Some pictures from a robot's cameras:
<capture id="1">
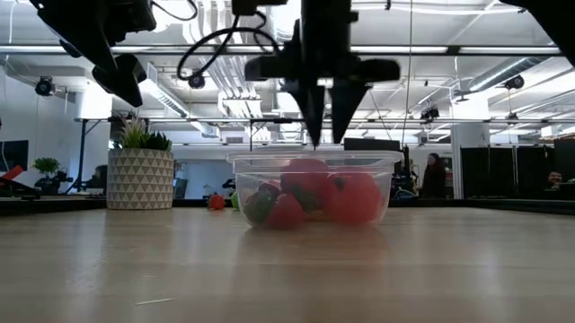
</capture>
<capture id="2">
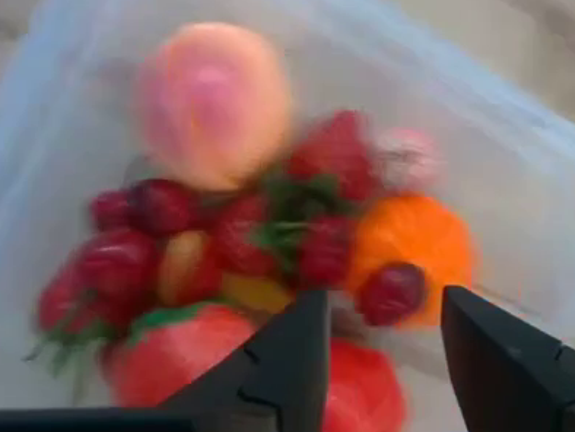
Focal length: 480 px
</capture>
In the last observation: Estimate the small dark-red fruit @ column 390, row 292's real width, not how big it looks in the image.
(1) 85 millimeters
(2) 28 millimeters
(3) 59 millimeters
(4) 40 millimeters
(2) 28 millimeters
